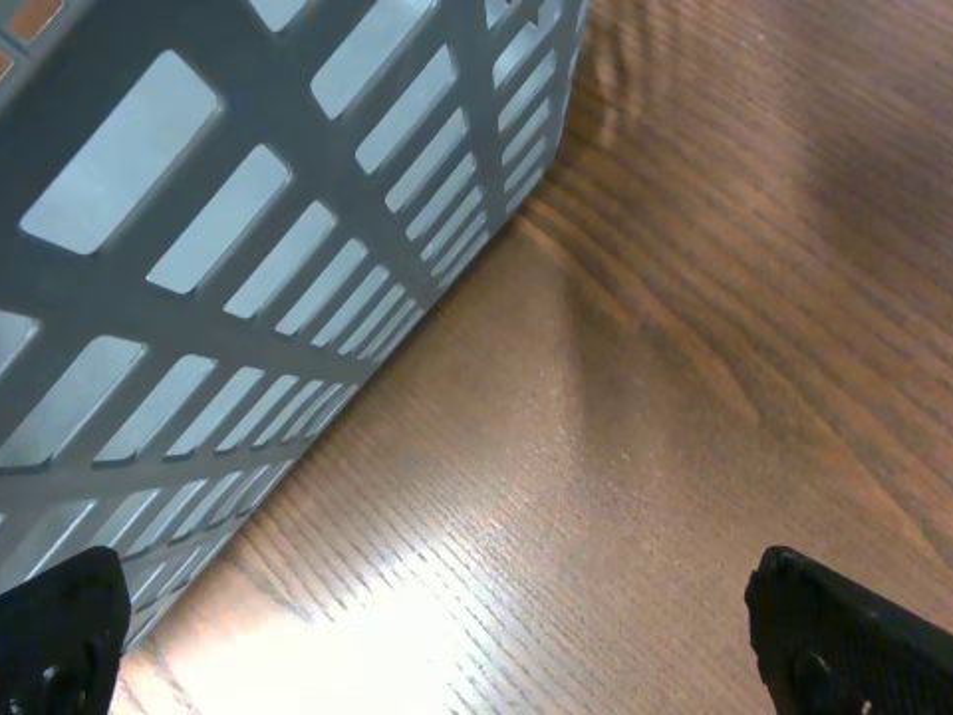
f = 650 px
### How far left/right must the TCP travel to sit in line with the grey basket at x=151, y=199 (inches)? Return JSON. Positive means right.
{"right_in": -1.3}

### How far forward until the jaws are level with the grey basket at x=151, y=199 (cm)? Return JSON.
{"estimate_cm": 1.0}

